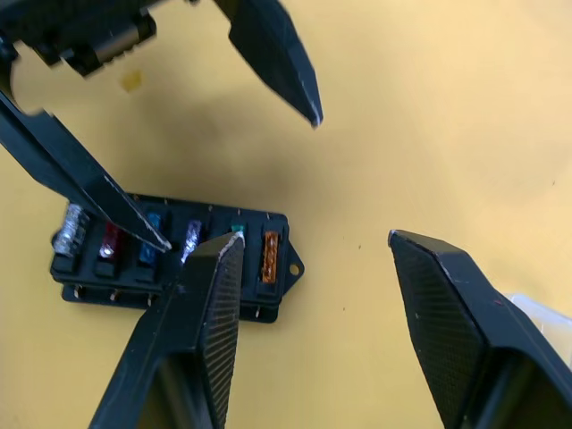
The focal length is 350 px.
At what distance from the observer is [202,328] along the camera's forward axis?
0.06 m

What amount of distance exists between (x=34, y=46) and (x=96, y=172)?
0.05 metres

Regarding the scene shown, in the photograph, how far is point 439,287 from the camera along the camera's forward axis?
7.1 centimetres

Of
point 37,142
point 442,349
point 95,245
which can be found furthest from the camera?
point 95,245

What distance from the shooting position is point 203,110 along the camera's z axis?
0.19 metres

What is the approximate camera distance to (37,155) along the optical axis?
10.8 centimetres

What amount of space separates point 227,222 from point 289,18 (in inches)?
3.46

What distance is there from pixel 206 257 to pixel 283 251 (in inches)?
3.45

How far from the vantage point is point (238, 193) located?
18.2 cm

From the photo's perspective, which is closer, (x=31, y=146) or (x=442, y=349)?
(x=442, y=349)

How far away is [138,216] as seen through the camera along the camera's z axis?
0.12 m

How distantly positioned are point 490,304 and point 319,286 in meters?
0.11

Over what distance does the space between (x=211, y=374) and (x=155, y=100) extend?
0.527 ft

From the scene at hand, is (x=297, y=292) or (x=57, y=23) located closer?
(x=57, y=23)

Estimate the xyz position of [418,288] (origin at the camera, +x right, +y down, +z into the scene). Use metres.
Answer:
(0.031, 0.018, 0.082)

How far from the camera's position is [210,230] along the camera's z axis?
0.16 metres

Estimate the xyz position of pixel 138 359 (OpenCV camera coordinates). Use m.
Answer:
(-0.024, 0.024, 0.057)

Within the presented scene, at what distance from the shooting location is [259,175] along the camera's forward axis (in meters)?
0.19

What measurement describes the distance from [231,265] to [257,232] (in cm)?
7.9

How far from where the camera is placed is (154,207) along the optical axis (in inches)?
6.25

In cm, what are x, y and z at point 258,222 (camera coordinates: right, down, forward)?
(-1.3, 0.5, 16.5)

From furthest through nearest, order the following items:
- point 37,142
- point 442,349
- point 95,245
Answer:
point 95,245
point 37,142
point 442,349

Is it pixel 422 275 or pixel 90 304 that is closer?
pixel 422 275
